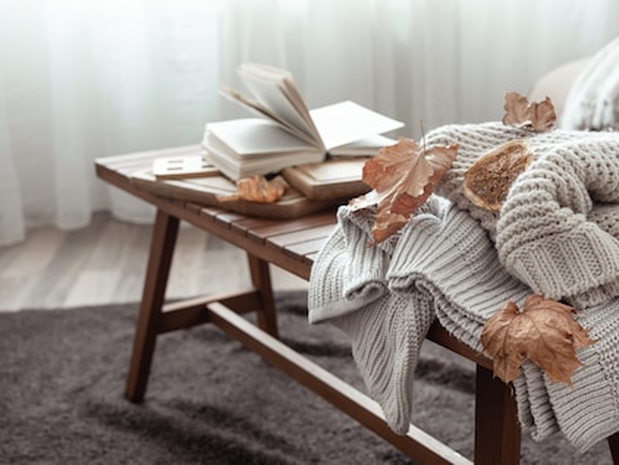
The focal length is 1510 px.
More than 1.6 m between the camera and the open book at x=307, y=122?
=> yes
For this image, determine the depth of pixel x=421, y=295. Answer in m. Just the number.
=> 1.95
farther from camera: pixel x=395, y=21 than pixel x=412, y=273?
=> yes
Distance from camera to pixel x=546, y=288: does it exceed 3.9 m?
=> no
The open book at x=307, y=122 from pixel x=395, y=21, distance in m? Just the number.
=> 1.68
From pixel x=412, y=273, how far is pixel x=546, y=288 in m? Just the number.
=> 0.17
